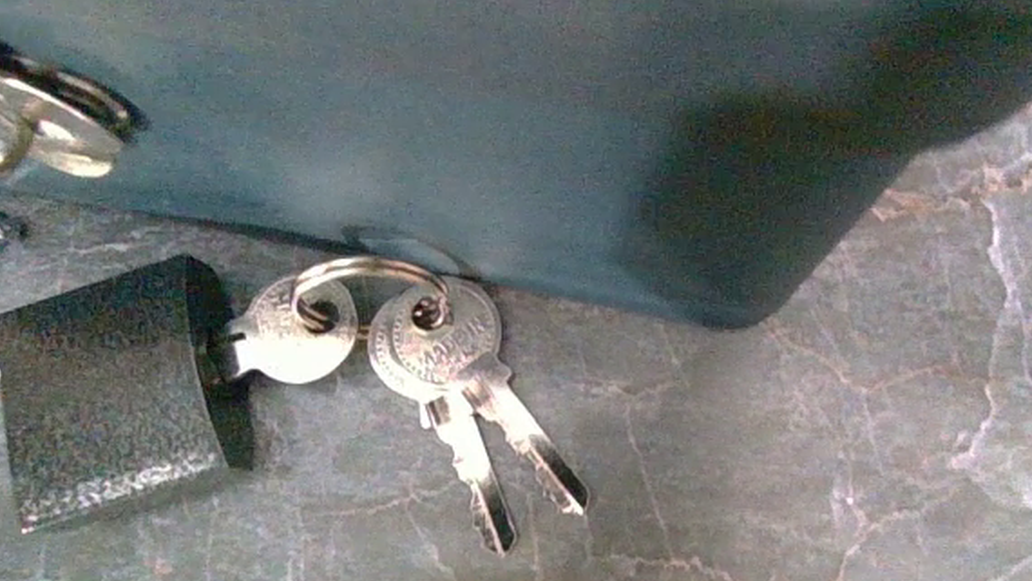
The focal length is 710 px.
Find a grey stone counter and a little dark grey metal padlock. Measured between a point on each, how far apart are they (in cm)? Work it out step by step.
Grey stone counter: at (862, 435), depth ≈ 9.8 cm
Little dark grey metal padlock: at (111, 390), depth ≈ 9.4 cm
Difference in the image plane ≈ 10.2 cm
Depth difference = 9.8 - 9.4 = 0.4 cm
Total distance = sqrt(difference in the image plane^2 + depth difference^2) = sqrt(10.2^2 + 0.4^2) = 10.2 cm
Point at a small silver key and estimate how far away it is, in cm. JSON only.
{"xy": [292, 330], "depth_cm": 9.8}
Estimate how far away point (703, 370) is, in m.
0.101
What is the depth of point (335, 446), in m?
0.102
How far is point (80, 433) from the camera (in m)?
0.093
